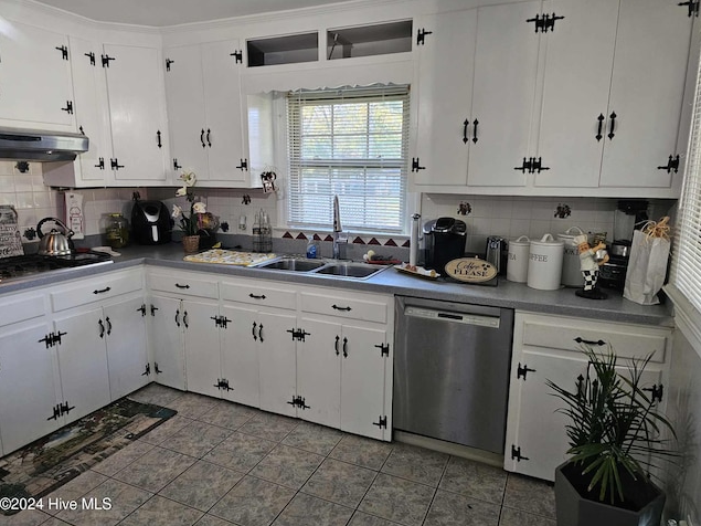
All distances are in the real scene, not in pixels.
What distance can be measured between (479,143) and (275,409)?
6.52ft

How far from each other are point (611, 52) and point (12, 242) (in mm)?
3557

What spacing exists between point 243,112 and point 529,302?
2.16 meters

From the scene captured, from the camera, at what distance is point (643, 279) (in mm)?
2108

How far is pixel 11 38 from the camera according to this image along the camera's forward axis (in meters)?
2.60

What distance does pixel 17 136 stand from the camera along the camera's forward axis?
255 cm

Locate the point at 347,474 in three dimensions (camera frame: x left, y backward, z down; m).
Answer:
(0.02, -2.36, 1.08)

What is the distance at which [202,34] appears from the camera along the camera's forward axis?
122 inches

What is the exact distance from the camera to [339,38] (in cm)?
295

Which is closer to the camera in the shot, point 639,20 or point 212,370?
point 639,20

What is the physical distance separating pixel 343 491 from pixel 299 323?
94cm

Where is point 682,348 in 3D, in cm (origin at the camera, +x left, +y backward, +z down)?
(-130, -180, 34)

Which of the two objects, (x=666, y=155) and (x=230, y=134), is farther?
(x=230, y=134)

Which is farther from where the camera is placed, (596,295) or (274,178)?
(274,178)

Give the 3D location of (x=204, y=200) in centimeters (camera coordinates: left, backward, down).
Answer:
(116, -366, -50)

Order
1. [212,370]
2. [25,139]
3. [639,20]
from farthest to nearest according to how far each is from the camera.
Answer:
1. [212,370]
2. [25,139]
3. [639,20]

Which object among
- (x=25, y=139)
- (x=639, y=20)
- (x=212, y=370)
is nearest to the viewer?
(x=639, y=20)

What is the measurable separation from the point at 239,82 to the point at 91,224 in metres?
1.57

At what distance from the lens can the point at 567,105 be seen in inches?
88.9

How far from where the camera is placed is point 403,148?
299cm

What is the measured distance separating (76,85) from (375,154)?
77.6 inches

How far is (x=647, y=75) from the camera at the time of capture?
211 centimetres

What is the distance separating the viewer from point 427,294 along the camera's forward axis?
7.76ft
